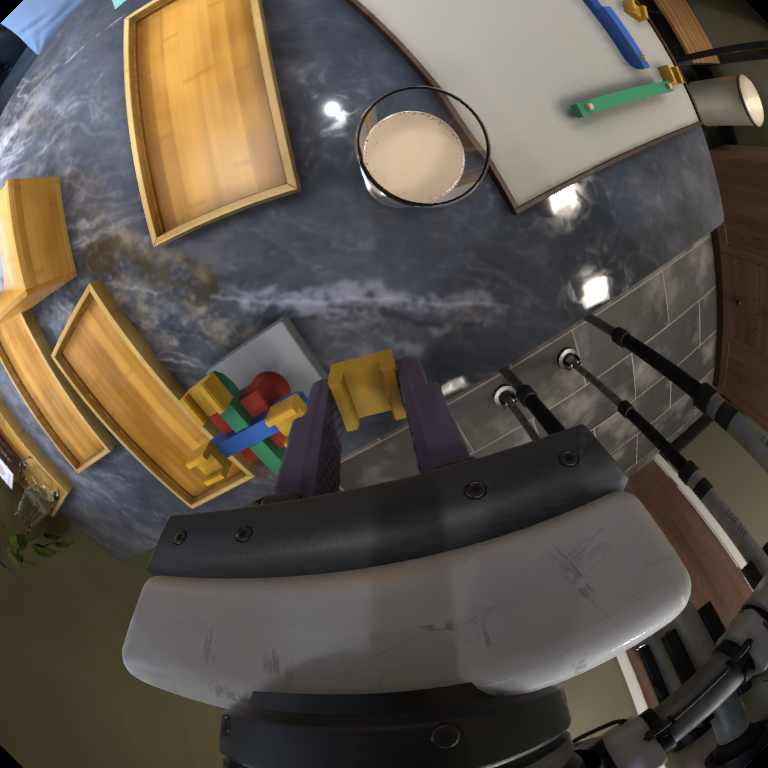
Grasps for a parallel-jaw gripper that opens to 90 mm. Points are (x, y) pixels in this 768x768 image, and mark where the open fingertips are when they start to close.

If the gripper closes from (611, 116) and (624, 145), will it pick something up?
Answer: No

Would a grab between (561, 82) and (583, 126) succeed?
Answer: No

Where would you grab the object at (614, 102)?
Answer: [[614, 83], [628, 111]]

